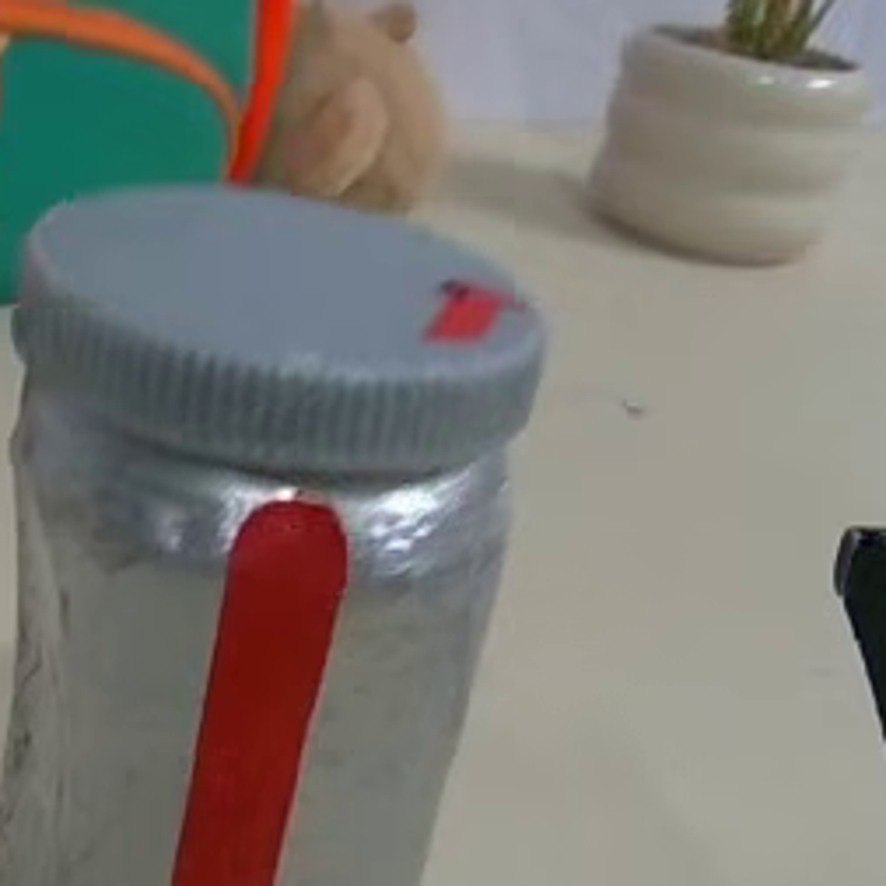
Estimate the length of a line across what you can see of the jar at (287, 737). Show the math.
Real size ~ 4.2 cm
Edge pixels: (19, 688), (446, 766)
Size in pixels = sqrt((446 - 19)**2 + (766 - 688)**2) = 434 px
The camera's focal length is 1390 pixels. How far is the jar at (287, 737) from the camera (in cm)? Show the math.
Depth = focal length * real size / size in pixels = 1390 * 4.2 / 434 = 13.5 cm
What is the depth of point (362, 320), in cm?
11.7
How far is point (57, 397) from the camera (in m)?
0.114
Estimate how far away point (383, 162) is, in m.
0.461
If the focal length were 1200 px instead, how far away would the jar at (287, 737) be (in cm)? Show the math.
Depth = focal length * real size / size in pixels = 1200 * 4.2 / 434 = 11.6 cm
